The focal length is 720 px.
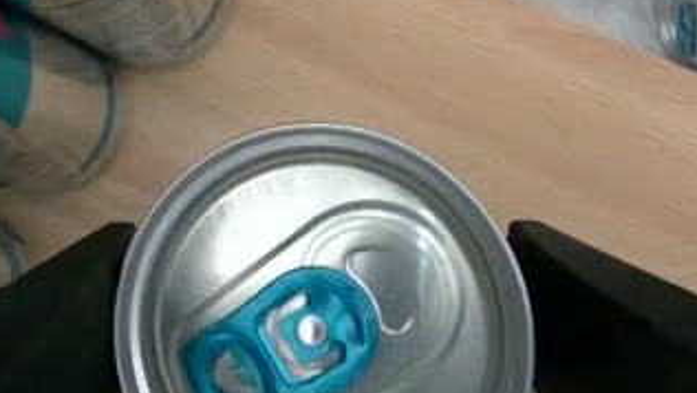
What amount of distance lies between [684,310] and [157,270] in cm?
6.0

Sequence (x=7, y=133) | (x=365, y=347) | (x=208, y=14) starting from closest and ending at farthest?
(x=365, y=347)
(x=7, y=133)
(x=208, y=14)

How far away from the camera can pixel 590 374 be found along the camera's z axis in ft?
0.291

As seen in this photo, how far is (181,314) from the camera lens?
0.092 meters

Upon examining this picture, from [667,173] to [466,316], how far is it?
14.9 cm

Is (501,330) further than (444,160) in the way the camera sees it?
No

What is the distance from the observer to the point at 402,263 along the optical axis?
92mm

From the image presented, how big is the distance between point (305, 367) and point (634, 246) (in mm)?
155

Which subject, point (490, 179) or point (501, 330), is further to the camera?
point (490, 179)

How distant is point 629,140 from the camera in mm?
219

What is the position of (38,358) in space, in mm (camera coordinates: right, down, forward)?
(-31, 16, 68)

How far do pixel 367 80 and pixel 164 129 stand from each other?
0.068m

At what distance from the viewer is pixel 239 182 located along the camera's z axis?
9.3 centimetres

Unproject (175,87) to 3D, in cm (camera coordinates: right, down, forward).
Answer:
(-5.7, -3.6, 22.9)

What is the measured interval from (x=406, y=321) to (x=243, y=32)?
0.159 meters

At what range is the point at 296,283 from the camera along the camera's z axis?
0.090m

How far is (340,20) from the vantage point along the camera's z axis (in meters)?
0.226

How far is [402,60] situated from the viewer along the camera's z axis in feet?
0.737

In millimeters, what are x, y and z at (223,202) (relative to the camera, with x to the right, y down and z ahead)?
(-17, 1, 93)

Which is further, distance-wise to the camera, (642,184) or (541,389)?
(642,184)

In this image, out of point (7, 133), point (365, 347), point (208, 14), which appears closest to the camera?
point (365, 347)

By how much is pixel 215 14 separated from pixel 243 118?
0.034m

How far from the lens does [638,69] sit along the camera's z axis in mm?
220
